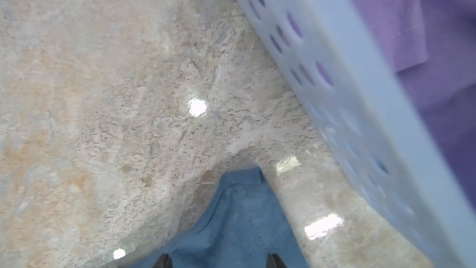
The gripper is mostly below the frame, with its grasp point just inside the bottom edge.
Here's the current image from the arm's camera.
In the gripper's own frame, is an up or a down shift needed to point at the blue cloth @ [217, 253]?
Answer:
down
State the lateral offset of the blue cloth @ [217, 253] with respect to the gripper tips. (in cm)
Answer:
left by 0.4 cm
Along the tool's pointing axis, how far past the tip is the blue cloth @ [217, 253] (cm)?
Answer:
2.6 cm
